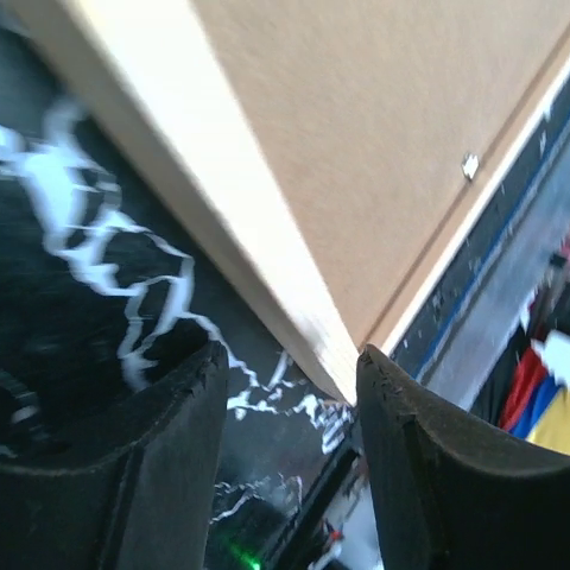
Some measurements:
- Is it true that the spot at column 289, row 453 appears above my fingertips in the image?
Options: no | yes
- no
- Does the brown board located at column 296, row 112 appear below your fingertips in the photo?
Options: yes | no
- no
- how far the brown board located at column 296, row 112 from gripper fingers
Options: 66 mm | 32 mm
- 66 mm
